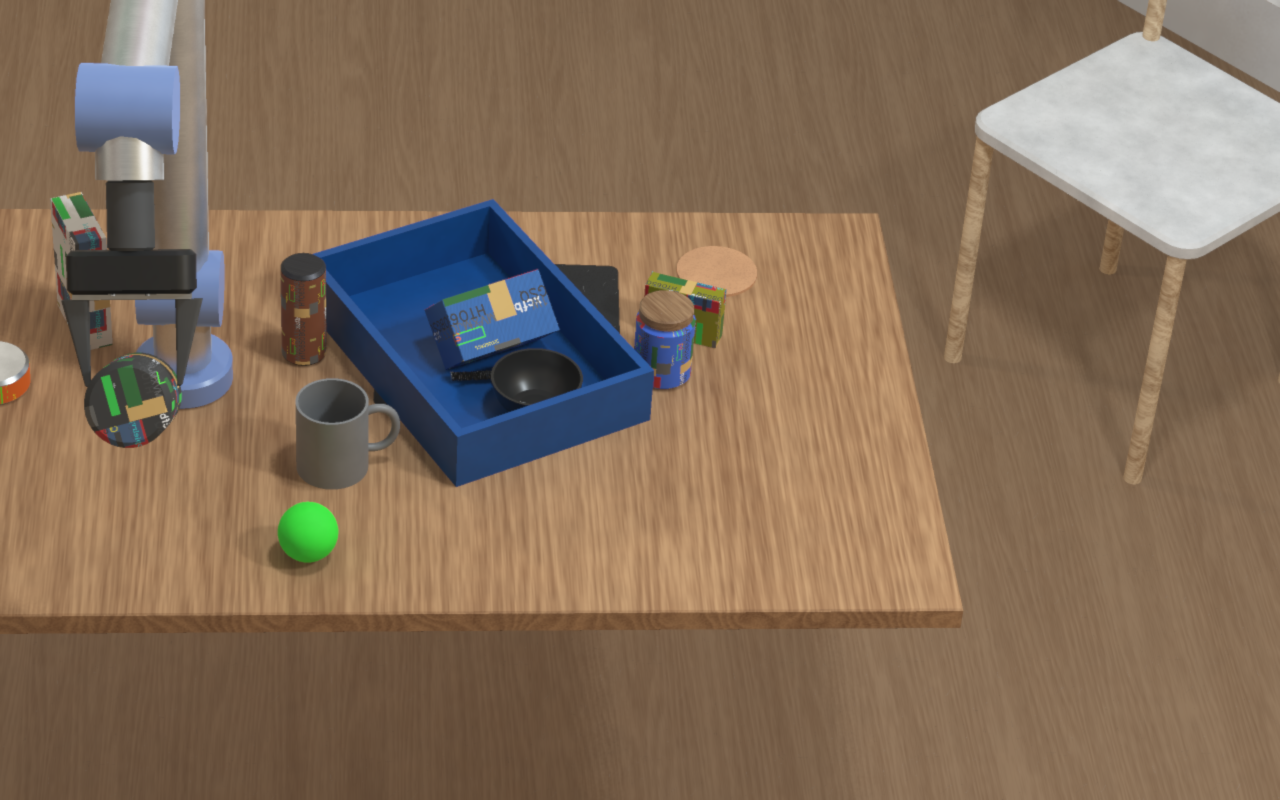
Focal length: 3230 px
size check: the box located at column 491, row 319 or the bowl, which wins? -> The box
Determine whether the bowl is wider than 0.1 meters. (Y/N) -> N
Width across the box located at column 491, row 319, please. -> Approx. 0.08 meters
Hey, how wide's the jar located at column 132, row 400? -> Approx. 0.10 meters
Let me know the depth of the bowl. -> Approx. 3.82 meters
